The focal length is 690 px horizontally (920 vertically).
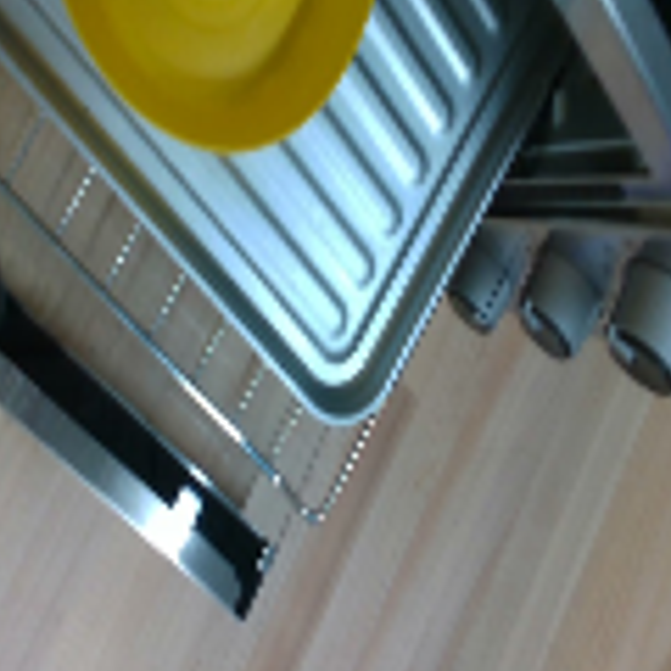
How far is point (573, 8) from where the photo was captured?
8.59 inches

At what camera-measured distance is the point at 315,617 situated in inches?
15.83

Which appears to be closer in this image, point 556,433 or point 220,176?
point 220,176

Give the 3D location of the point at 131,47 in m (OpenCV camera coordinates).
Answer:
(-0.079, -0.084, 0.270)

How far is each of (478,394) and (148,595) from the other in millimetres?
221

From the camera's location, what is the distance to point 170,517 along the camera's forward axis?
35.8 cm

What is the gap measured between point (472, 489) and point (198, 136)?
0.272m

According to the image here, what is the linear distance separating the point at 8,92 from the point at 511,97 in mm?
232

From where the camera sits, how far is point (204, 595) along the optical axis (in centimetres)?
37.7

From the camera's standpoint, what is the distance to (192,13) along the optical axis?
0.925 ft

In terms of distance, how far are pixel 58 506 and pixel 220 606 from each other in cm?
9.6

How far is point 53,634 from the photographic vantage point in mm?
351

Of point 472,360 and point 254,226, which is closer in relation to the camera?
point 254,226

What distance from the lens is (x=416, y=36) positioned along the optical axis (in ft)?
1.012

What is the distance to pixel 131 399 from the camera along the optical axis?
0.357 m

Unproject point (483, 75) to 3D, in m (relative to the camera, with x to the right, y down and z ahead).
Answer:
(0.068, -0.090, 0.319)

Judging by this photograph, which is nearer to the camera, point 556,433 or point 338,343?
point 338,343

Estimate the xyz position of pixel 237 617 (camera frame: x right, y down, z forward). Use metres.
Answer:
(-0.054, 0.117, 0.384)

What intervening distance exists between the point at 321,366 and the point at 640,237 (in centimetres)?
13.9

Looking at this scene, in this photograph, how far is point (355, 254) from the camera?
31.4 cm

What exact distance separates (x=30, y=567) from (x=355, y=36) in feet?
0.809
